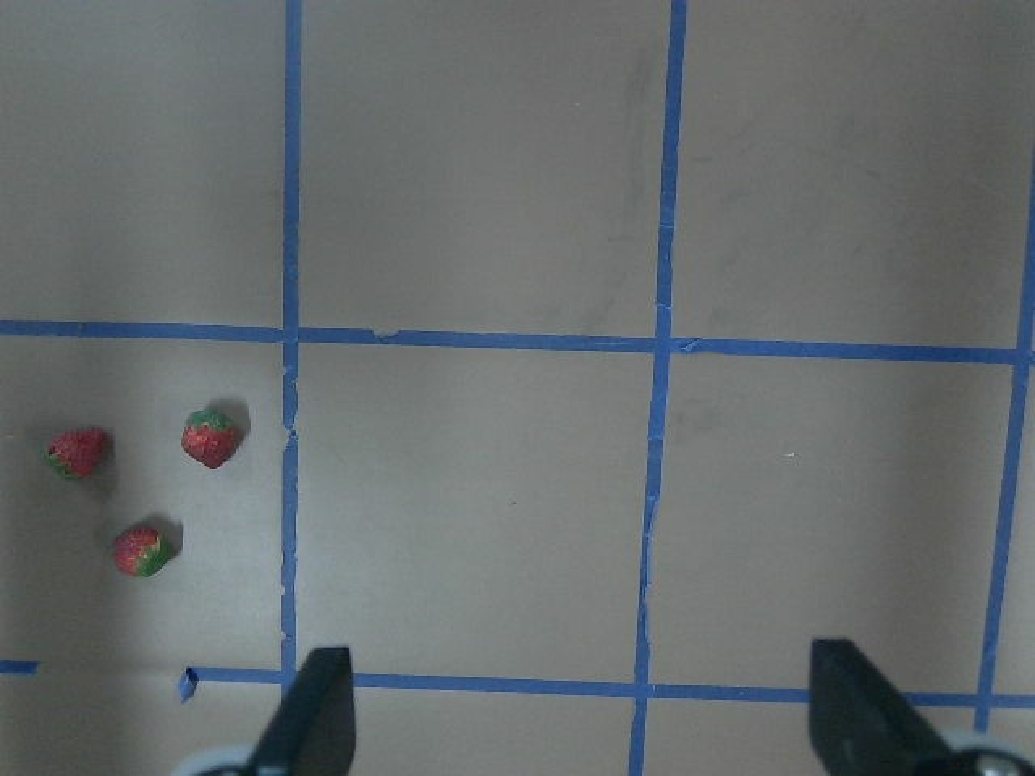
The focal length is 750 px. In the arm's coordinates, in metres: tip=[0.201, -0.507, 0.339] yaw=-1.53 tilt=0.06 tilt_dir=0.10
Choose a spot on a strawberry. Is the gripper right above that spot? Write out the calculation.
Strawberry: pixel (73, 453)
Where the gripper would land: (546, 455)
Error right in the image: about -0.300 m
Error up in the image: about 0.012 m
Image right, in the arm's axes = (cos(yaw), sin(yaw)) = (cos(-1.53), sin(-1.53)) = (0.041, -0.999)
Image up, in the arm's axes = (-sin(yaw), cos(yaw)) = (0.999, 0.041)
Move = error right * image right + error up * image up = -0.300 * (0.041, -0.999) + 0.012 * (0.999, 0.041) = (0.000, 0.300) m
Goal = tip + move = (0.201, -0.507) + (0.000, 0.300) = (0.201, -0.207) m
Length of the move = sqrt(0.000^2 + 0.300^2) = 0.300 m
Lined up (within 0.02 m)? 0.300 >= 0.02, so no
